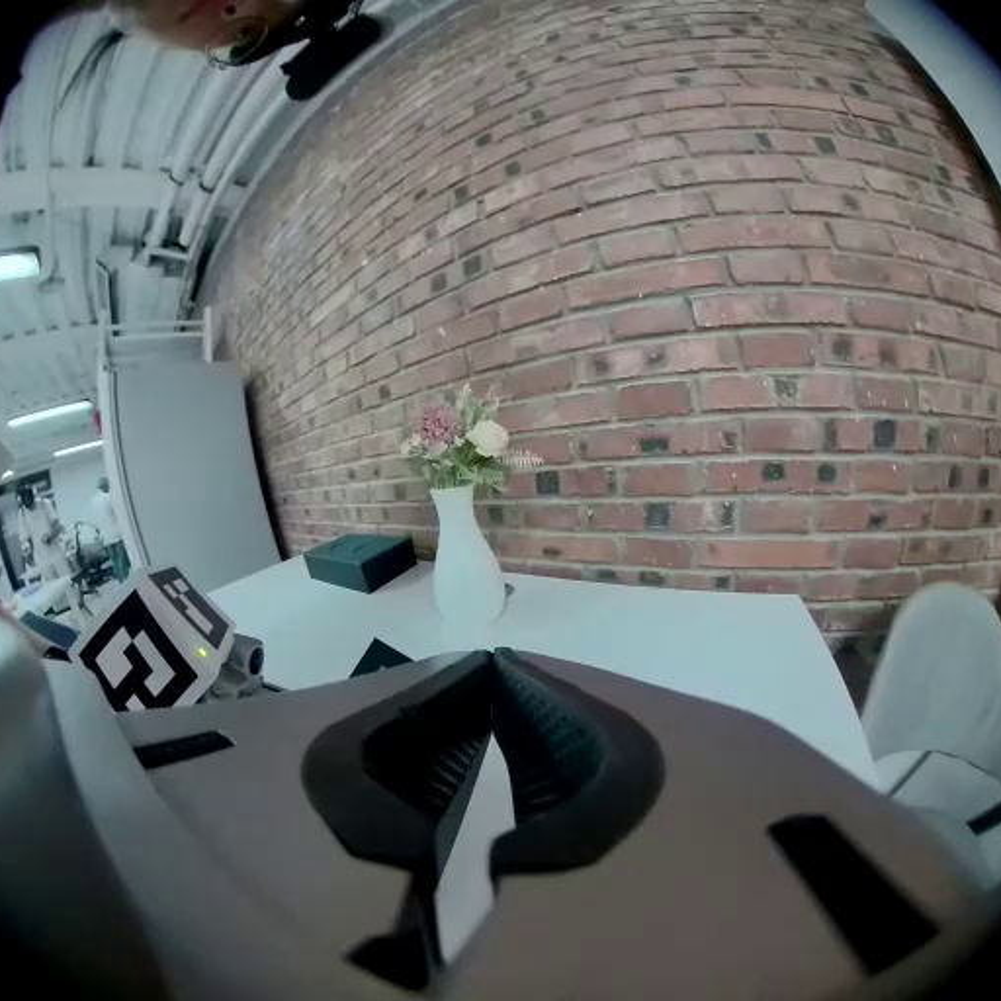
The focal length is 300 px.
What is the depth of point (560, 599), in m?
0.470
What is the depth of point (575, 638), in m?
0.370
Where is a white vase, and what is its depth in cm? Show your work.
Location: (468, 571)
Opposite edges: (437, 557), (494, 555)
Size in the image = sqrt((494 - 437)^2 + (557 - 555)^2) = 57 px
Real size: about 8.1 cm
Distance from the camera = focal length * real size / size in the image = 300 * 8.1 / 57 = 42.6 cm
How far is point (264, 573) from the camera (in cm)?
75.0
